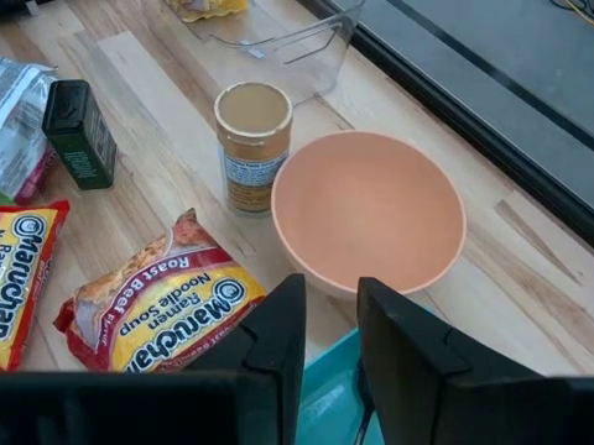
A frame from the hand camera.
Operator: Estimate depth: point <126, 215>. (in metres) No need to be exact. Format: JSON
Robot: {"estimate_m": 0.37}
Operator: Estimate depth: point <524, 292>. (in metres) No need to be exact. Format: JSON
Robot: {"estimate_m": 0.36}
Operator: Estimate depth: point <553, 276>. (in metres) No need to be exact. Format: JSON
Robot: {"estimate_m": 0.37}
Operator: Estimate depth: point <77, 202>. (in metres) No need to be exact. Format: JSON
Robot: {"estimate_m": 0.37}
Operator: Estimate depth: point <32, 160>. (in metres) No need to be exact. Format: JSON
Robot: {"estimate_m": 0.35}
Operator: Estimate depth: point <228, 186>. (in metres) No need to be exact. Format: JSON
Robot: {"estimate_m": 0.35}
